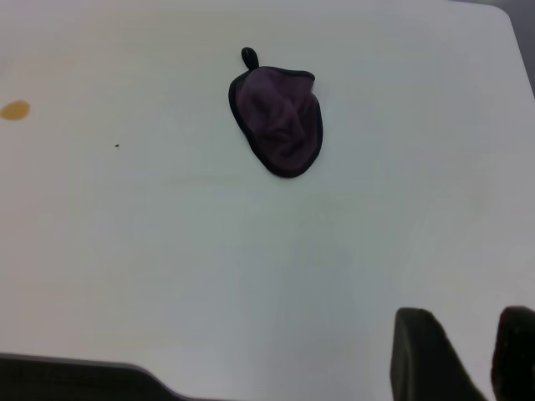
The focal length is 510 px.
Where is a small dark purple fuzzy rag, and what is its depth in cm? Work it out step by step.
Location: (273, 104)
Edges: (229, 98), (322, 135)
Size in pixels = √((322 − 229)² + (135 − 98)²) = 100 px
Physical size ≈ 12.5 cm
Distance = focal length × physical size / size in pixels = 510 × 12.5 / 100 = 63.8 cm
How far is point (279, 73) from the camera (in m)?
0.633
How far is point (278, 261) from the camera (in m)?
0.522
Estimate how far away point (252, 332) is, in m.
0.481
